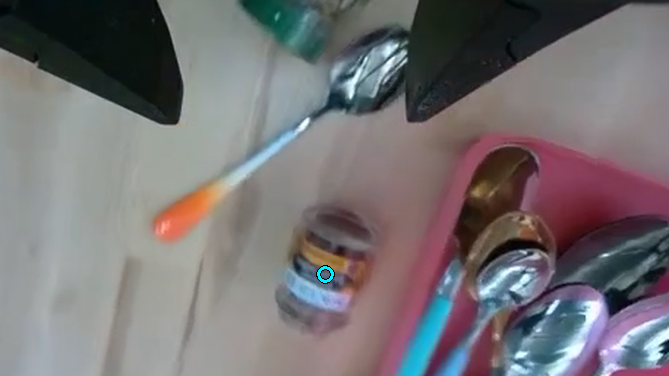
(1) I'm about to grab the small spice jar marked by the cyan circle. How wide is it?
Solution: Probably around 1.4 inches.
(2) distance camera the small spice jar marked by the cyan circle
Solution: I'd estimate 8.4 inches.
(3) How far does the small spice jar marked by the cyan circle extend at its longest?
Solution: I'd say 2.5 inches.
